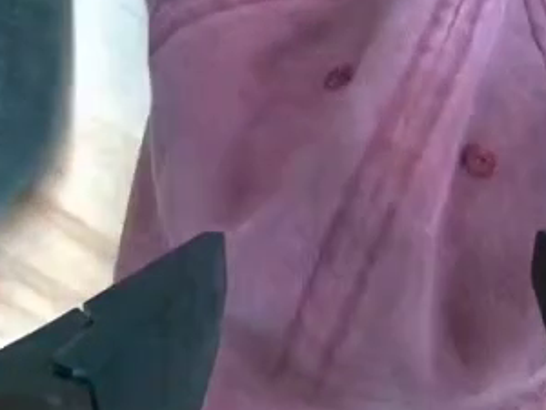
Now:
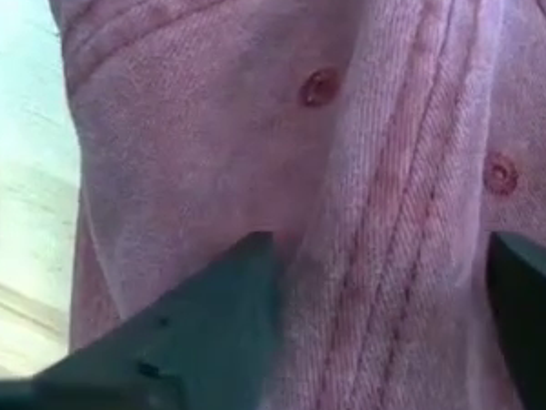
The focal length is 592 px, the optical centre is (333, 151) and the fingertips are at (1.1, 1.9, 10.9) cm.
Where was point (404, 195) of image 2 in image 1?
[394, 154]
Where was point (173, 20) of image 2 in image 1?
[234, 6]
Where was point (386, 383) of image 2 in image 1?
[358, 292]
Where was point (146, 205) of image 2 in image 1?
[193, 143]
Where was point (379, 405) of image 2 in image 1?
[350, 307]
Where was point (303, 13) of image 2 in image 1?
[336, 21]
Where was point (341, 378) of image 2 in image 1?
[324, 281]
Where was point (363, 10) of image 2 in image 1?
[381, 18]
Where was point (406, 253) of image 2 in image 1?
[389, 196]
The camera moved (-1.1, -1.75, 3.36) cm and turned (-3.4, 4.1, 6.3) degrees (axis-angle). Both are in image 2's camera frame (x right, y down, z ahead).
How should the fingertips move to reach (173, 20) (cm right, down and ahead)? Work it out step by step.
Same point in image 1: (234, 6)
Lens distortion: small
With the camera's turn undone = (234, 6) rotated by (3.4, -4.1, -6.3) degrees = (170, -20)
Shift in y = -20 - 20 = -40 px
Pixels from centre = -20 - 151 = -171 px
Depth = (focal length · move down - pixels from centre · move ahead) / shift = (592 · (-1.75) - (-171) · 3.36) / (-40) = (-1036 - (-574.56)) / (-40) = -461.44 / (-40) = 11.5 cm
Right of the camera = (x - centre x) · depth / focal length = (173 - 333) · 11.5 / 592 = -3.1 cm
Down from the camera = (y - centre y) · depth / focal length = (20 - 151) · 11.5 / 592 = -2.5 cm
Offset = (right, down, depth) - fingertips = (-3.1, -2.5, 11.5) - (1.1, 1.9, 10.9) = (-4.2, -4.4, 0.6) cm
Between the fingers? no
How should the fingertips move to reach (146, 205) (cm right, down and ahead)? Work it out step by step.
Same point in image 1: (193, 143)
Lens distortion: small
With the camera's turn undone = (193, 143) rotated by (3.4, -4.1, -6.3) degrees = (145, 125)
Shift in y = 125 - 205 = -80 px
Pixels from centre = 125 - 151 = -26 px
Depth = (focal length · move down - pixels from centre · move ahead) / shift = (592 · (-1.75) - (-26) · 3.36) / (-80) = (-1036 - (-87.36)) / (-80) = -948.64 / (-80) = 11.9 cm
Right of the camera = (x - centre x) · depth / focal length = (146 - 333) · 11.9 / 592 = -3.8 cm
Down from the camera = (y - centre y) · depth / focal length = (205 - 151) · 11.9 / 592 = 1.1 cm
Offset = (right, down, depth) - fingertips = (-3.8, 1.1, 11.9) - (1.1, 1.9, 10.9) = (-4.9, -0.8, 1.0) cm
Between the fingers? maybe
